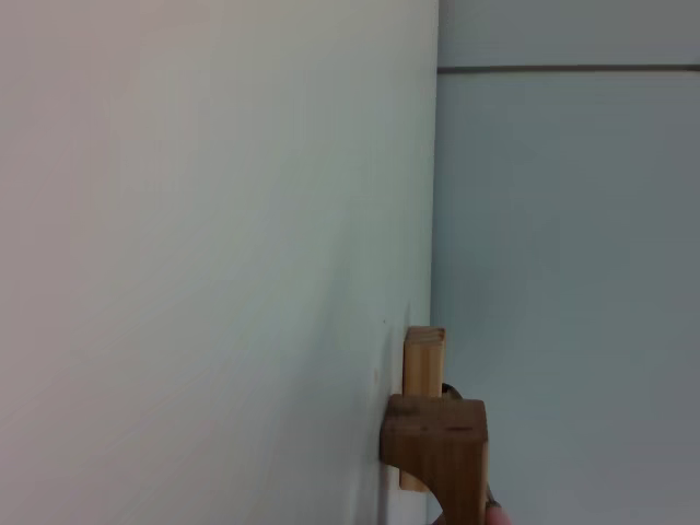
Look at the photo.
Please tell me the depth of the spot at column 451, row 284 as seen from the camera.
Options: 49.3 cm | 103.6 cm | 23.4 cm
Answer: 49.3 cm
Please report the distance between the lens and the spot at column 257, row 259.
Options: 35.7 cm | 17.1 cm | 8.2 cm | 3.9 cm
Answer: 8.2 cm
I need to know which of the spot at column 506, row 21 and the spot at column 407, row 372 is farther from the camera.
Options: the spot at column 407, row 372 | the spot at column 506, row 21
Answer: the spot at column 506, row 21
The spot at column 549, row 488 or the spot at column 568, row 296: which one is farther away from the camera?
Options: the spot at column 568, row 296 | the spot at column 549, row 488
Answer: the spot at column 549, row 488
I'd like the distance from the camera to the spot at column 551, row 174.
Options: 45.1 cm | 12.0 cm | 6.2 cm | 23.2 cm
Answer: 45.1 cm
